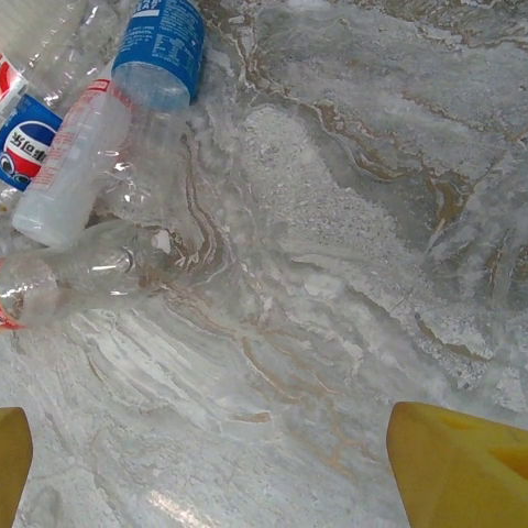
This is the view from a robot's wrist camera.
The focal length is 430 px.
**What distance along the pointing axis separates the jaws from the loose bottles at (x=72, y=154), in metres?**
0.273m

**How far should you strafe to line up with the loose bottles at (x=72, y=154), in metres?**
0.105m to the left

